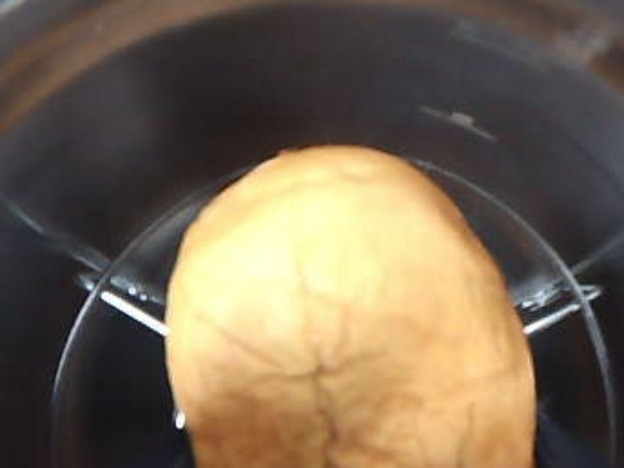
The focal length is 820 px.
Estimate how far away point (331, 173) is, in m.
0.11
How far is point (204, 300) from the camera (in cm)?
10.7
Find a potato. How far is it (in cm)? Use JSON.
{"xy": [358, 412], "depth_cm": 10.5}
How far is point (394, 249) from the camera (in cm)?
10.8
